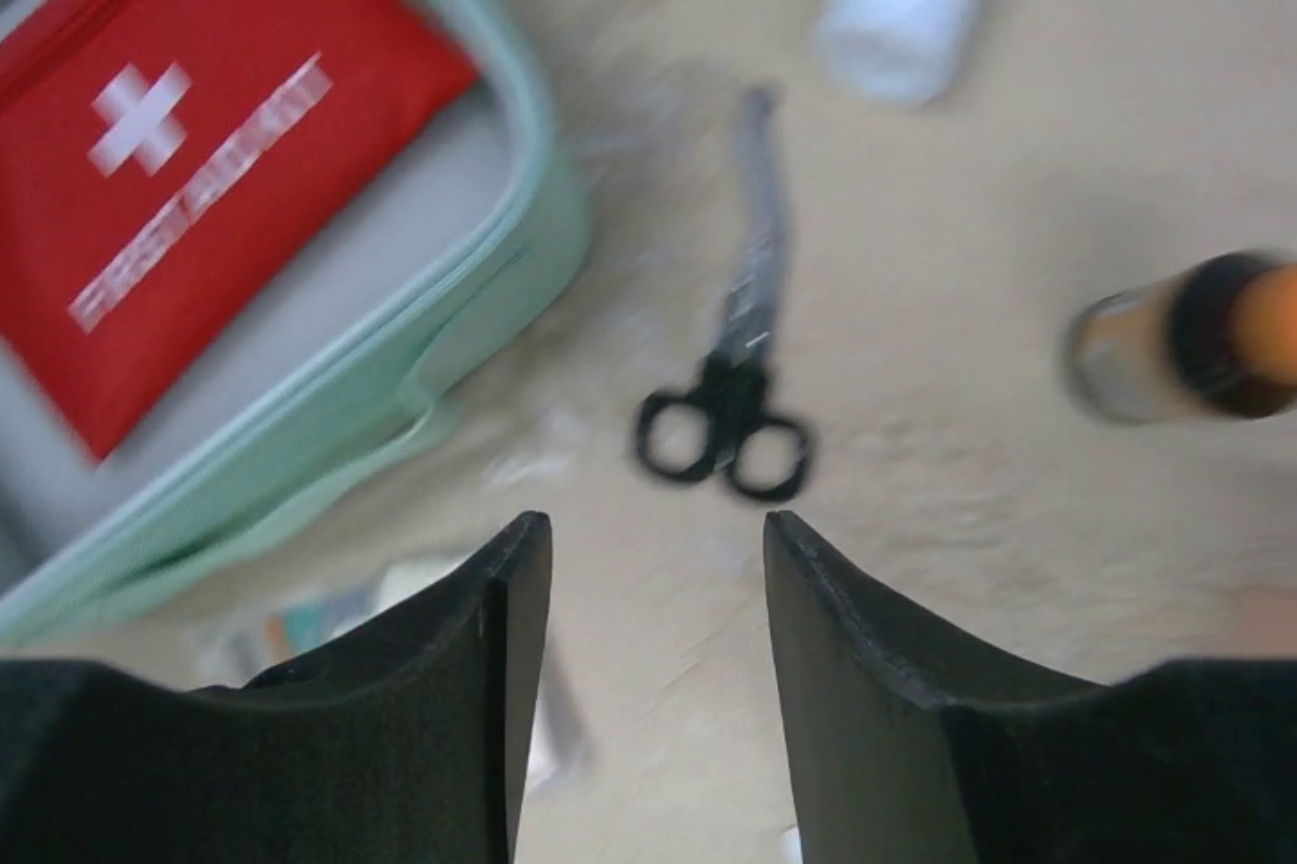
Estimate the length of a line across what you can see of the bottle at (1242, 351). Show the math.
True size ≈ 4.3 cm
Endpoints: (1238, 253), (1246, 417)
Apparent size = sqrt((1246 - 1238)^2 + (417 - 253)^2) = 164 px
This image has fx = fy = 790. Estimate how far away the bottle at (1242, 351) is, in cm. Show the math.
Depth = focal length * true size / apparent size = 790 * 4.3 / 164 = 20.7 cm
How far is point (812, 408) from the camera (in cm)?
27.6
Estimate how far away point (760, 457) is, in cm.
27.6
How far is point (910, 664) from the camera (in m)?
0.077
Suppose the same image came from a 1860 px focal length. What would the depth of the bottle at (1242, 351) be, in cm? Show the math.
Depth = focal length * true size / apparent size = 1860 * 4.3 / 164 = 48.8 cm
